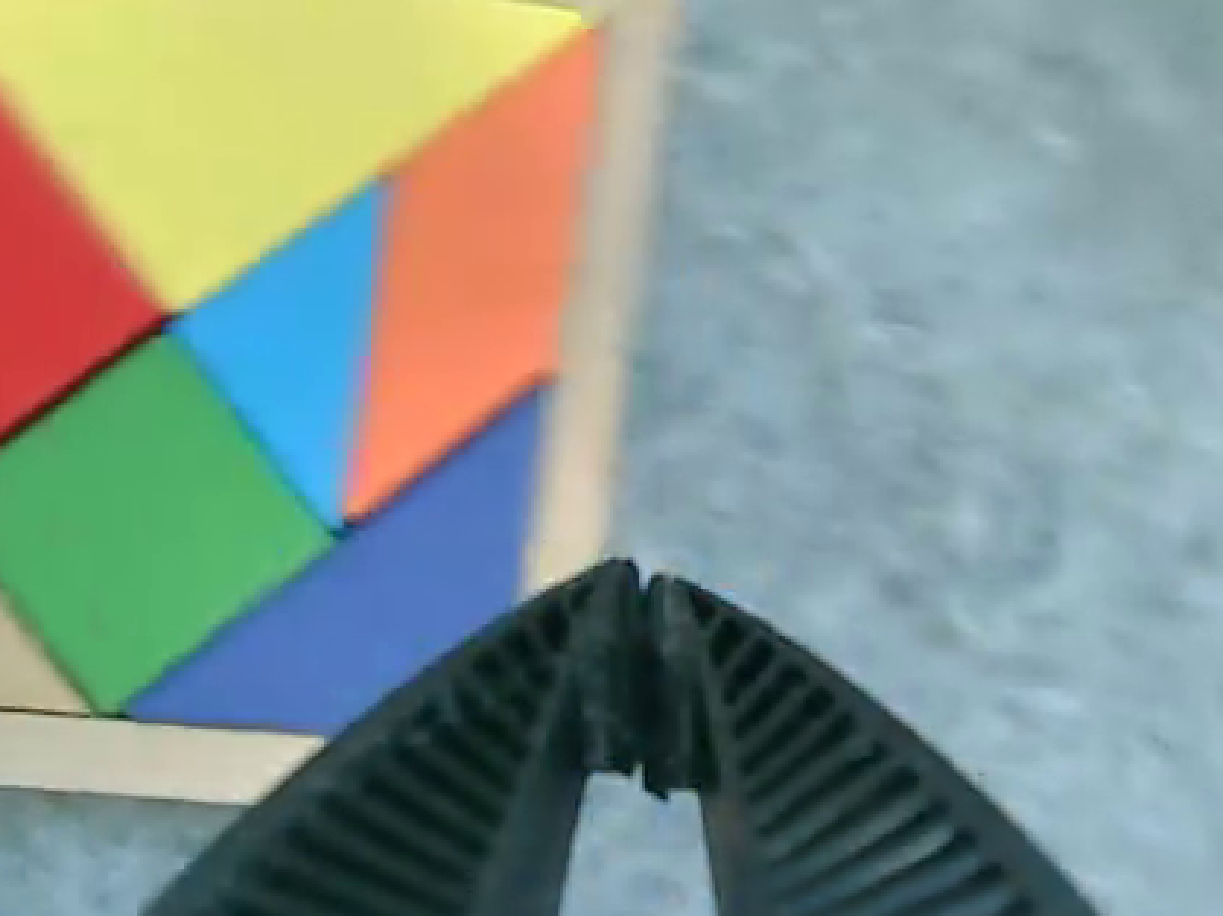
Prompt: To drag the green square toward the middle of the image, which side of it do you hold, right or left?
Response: right

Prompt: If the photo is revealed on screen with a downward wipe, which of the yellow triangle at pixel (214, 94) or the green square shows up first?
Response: the yellow triangle

